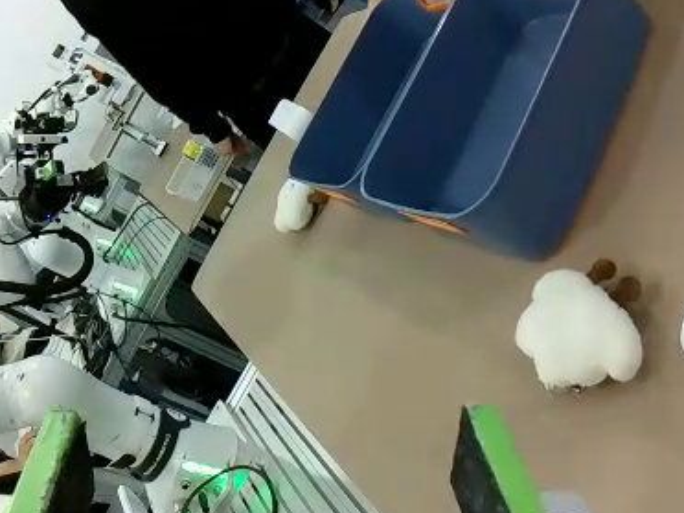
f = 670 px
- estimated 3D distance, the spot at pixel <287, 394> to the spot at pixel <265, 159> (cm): 56.9
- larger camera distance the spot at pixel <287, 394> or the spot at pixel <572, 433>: spot at pixel <287, 394>
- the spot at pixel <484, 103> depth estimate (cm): 67.5
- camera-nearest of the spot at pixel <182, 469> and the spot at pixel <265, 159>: spot at pixel <182, 469>
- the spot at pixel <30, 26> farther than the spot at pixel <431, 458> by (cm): 344.4
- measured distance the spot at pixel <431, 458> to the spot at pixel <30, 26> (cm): 441.4
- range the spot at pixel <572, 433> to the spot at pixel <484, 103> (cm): 37.1
